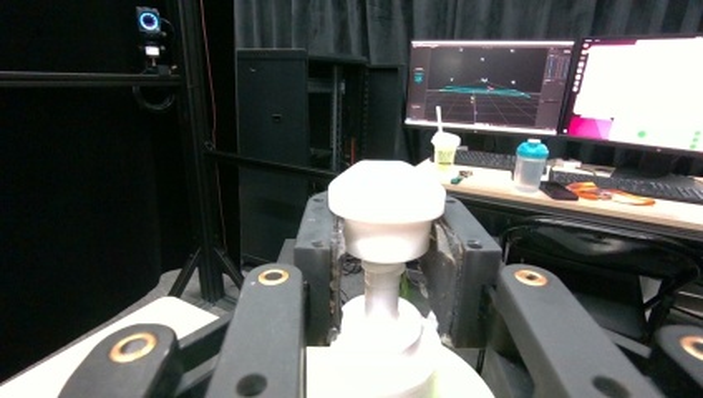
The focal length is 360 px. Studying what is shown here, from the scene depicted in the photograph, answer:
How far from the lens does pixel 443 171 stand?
51.76 inches

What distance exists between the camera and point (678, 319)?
63.48 inches

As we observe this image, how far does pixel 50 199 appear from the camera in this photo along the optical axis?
1.170 m

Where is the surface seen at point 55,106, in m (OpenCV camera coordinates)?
(-0.929, -0.289, 1.125)

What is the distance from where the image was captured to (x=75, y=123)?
46.57 inches

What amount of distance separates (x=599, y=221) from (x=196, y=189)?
1.431m

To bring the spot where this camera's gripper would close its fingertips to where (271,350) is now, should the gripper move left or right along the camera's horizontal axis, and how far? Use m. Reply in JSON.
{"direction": "left", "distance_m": 0.020}

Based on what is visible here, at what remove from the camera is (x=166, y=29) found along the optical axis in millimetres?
1317

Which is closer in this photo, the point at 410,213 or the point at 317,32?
the point at 410,213

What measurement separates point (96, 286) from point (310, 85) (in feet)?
4.717

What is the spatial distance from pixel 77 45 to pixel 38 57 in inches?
4.53

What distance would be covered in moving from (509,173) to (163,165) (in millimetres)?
1391

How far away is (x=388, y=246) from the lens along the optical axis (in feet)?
0.295

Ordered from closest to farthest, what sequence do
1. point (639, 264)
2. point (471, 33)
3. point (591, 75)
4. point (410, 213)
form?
point (410, 213) < point (639, 264) < point (591, 75) < point (471, 33)

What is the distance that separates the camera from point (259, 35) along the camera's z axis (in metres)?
2.413

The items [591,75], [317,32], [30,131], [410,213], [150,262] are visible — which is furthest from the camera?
[317,32]

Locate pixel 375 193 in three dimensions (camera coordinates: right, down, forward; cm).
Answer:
(0.6, -0.1, 8.8)

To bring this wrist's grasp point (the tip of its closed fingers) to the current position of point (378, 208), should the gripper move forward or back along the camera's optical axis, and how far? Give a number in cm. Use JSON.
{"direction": "back", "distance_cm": 2.6}

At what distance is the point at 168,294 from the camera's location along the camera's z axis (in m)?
1.596

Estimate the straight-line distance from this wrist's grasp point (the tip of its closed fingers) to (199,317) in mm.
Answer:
686

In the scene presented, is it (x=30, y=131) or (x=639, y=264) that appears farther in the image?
(x=30, y=131)

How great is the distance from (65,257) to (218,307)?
67.0cm

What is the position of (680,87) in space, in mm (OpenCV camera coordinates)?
(1011, -342, 1098)

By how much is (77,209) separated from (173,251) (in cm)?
48.7

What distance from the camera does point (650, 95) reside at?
1.146m

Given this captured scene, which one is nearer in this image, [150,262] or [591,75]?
[591,75]

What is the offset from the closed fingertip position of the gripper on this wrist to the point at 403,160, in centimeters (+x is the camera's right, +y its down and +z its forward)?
(26.0, -20.3, 172.3)
